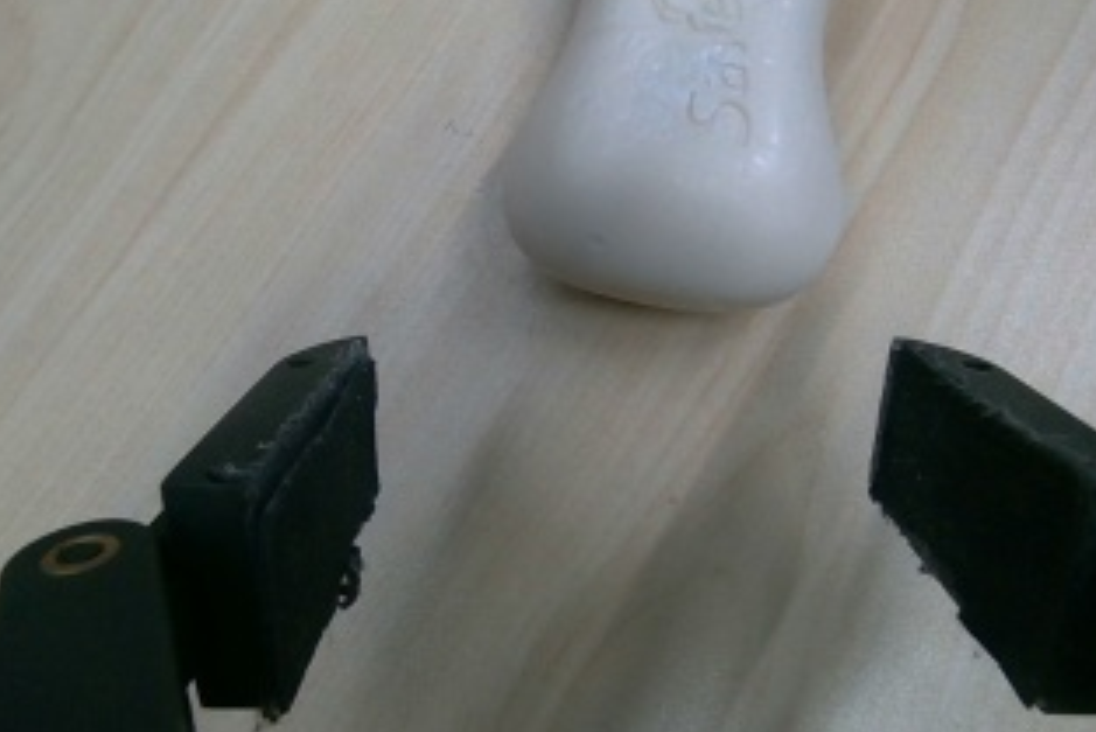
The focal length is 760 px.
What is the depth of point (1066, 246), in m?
0.13
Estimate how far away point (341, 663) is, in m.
0.12
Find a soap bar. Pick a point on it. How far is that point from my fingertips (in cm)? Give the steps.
Where the fingertips would meet: at (625, 390), depth ≈ 11.4 cm
Soap bar: at (684, 113), depth ≈ 10.7 cm
Ahead = object depth − fingertip depth = 10.7 − 11.4 = -0.7 cm
Right of the fingertips ≈ 0.8 cm
Down from the fingertips ≈ -3.9 cm
Straight-line distance = √(ahead² + right² + down²) = √((-0.7)² + 0.8² + (-3.9)²) = 4.0 cm
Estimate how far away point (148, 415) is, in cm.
13.6
